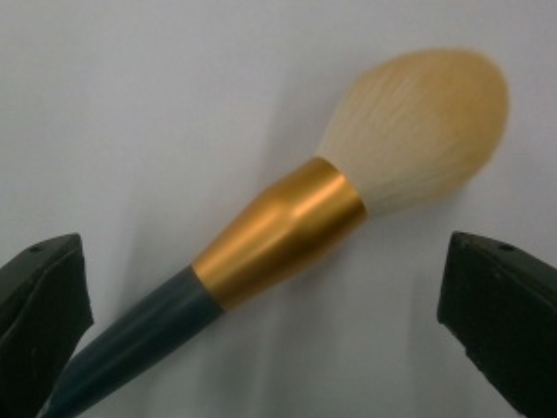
- If the image is turned a quarter turn clockwise, does the gold ferrule @ (304, 210) end up lower or higher than the makeup brush @ (409, 141)?
- Higher
- After turning the picture upside down, would the gold ferrule @ (304, 210) end up nearer the bottom edge than the makeup brush @ (409, 141)?
- No
- Would pulling the makeup brush @ (409, 141) toward the gold ferrule @ (304, 210) mean dragging it to the left in the image?
- Yes
